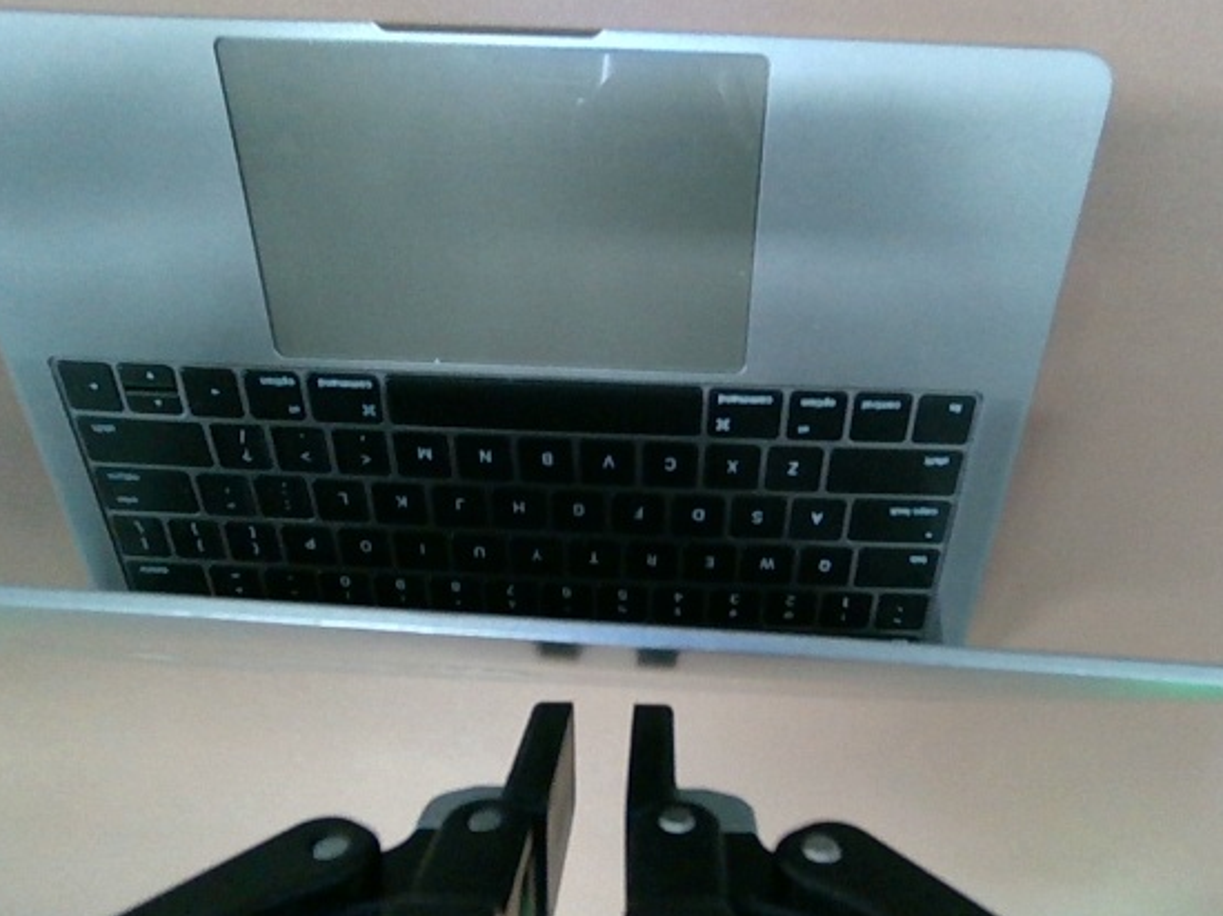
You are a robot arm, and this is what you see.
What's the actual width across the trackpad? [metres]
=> 0.084
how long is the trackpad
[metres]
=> 0.135
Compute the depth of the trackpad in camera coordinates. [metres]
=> 0.226
